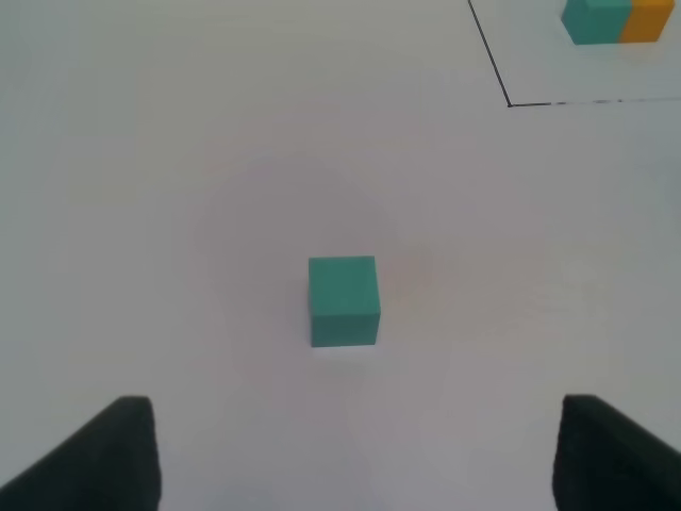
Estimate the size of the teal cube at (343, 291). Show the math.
Actual size ≈ 4.9 cm
Edge pixels: (342, 257), (347, 345)
Size in the image = √((347 − 342)² + (345 − 257)²) = 88 px
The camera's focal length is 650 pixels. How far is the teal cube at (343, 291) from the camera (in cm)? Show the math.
Depth = focal length × actual size ÷ size in the image = 650 × 4.9 ÷ 88 = 36.2 cm
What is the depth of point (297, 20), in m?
0.534
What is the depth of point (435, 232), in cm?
40.6
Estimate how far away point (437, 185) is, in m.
0.429
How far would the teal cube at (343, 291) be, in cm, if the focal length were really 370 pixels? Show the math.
Depth = focal length × actual size ÷ size in the image = 370 × 4.9 ÷ 88 = 20.6 cm
